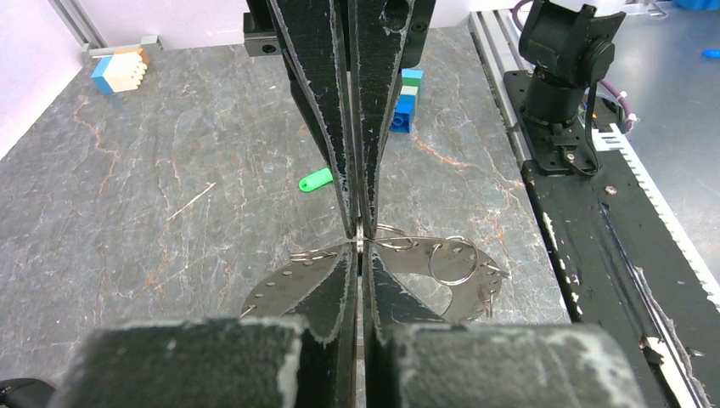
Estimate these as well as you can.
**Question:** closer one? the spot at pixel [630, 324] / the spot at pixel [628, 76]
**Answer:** spot at pixel [630, 324]

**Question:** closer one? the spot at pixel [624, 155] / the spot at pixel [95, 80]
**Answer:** spot at pixel [624, 155]

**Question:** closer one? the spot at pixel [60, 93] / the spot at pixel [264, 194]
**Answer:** spot at pixel [264, 194]

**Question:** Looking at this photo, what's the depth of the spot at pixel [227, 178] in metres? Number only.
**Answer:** 0.455

